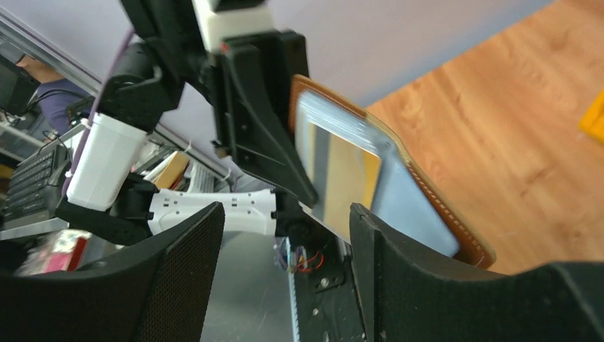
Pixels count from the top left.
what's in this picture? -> a tilted view of a black and white robot arm with its gripper at an open cardboard box on a wooden surface, with a keyboard and other clutter off to the left.
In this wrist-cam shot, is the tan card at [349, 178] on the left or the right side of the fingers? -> Right.
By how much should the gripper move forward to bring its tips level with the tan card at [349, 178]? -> Approx. 0.037 metres.
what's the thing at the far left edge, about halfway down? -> a dark computer keyboard
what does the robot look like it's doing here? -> it seems to be reaching into an open box with its gripper, maybe to pick up or put down something flat and tan.
